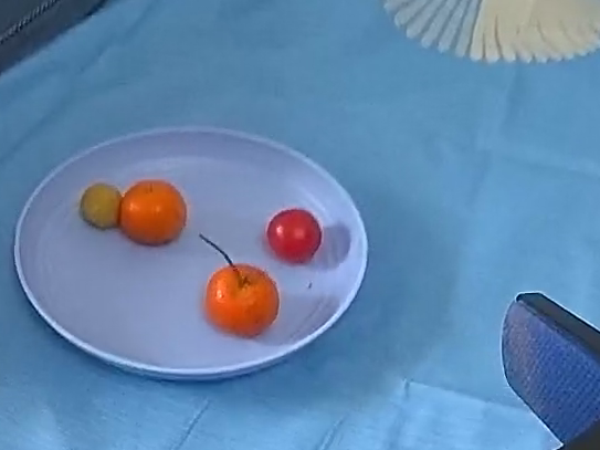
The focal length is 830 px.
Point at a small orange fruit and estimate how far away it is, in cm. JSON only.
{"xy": [149, 211], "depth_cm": 46.7}
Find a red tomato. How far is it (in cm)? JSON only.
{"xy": [296, 237], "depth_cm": 46.2}
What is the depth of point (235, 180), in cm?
51.8
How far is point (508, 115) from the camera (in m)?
0.593
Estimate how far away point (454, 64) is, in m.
0.640
